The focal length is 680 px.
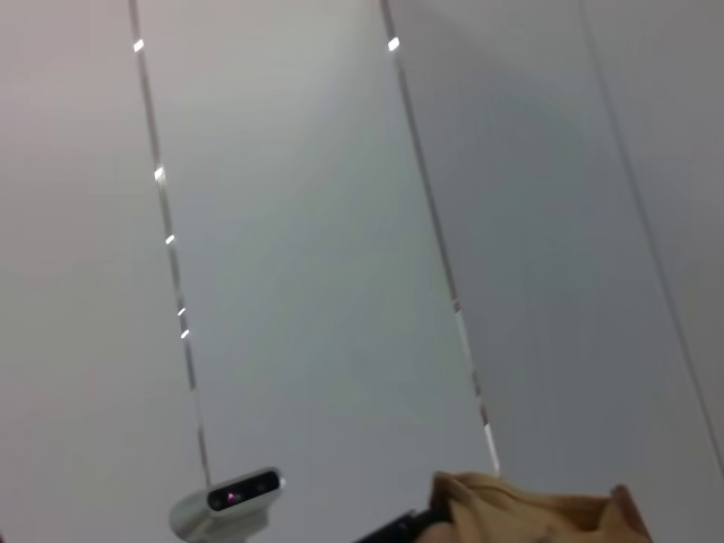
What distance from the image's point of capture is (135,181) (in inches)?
32.33

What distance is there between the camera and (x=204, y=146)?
2.780ft

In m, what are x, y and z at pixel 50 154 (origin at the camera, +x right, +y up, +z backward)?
(-0.373, 0.139, -0.808)

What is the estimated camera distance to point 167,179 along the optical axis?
830 millimetres

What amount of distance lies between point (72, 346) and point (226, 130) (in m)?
0.314

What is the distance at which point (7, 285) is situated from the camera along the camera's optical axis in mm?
769

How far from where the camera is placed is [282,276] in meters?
0.836

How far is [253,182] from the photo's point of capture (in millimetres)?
852

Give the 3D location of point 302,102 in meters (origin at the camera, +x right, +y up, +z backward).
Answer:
(-0.087, 0.221, -0.886)

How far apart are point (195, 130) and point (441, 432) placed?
1.572 feet

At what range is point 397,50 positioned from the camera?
0.933 m

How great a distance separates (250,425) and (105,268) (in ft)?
0.808

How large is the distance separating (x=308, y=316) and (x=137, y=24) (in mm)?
422

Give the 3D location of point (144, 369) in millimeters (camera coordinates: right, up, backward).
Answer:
(-256, -109, -781)

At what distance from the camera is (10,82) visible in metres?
0.815

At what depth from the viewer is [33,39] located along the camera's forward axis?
830 mm

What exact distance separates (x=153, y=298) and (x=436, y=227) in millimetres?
360

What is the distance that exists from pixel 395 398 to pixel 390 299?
0.123 metres
